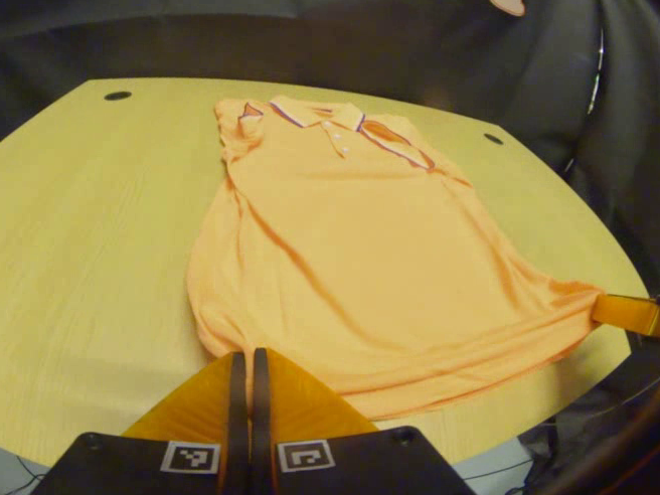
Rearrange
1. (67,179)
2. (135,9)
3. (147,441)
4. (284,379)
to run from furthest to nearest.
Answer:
(135,9), (67,179), (284,379), (147,441)

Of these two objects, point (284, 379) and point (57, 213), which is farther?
point (57, 213)

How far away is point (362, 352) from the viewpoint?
24.1 cm

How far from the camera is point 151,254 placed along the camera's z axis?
0.850 feet

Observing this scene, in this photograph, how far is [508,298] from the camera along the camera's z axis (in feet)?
1.03

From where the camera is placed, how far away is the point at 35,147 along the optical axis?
0.31 meters

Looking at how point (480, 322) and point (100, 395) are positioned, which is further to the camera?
point (480, 322)

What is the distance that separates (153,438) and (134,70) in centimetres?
86.0

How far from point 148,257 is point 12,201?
0.22 metres

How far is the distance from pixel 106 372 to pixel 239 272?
0.489ft

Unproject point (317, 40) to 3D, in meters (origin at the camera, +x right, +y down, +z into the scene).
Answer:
(0.004, -0.543, 0.604)

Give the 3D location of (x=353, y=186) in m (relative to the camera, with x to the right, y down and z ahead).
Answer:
(0.032, -0.087, 0.402)

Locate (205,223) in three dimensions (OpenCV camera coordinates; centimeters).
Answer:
(-12.3, -2.5, 29.8)

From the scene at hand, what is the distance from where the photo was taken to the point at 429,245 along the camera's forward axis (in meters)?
0.35

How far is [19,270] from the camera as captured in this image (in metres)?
0.19

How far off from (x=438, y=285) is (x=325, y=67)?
2.121ft

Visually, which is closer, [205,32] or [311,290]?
[311,290]

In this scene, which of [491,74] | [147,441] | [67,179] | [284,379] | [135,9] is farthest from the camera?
[491,74]

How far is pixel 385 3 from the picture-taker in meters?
0.54

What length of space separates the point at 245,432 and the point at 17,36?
108.2 centimetres

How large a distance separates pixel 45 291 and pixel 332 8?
0.81m

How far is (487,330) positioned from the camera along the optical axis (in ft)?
0.90

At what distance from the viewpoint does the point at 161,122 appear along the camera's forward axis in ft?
1.42
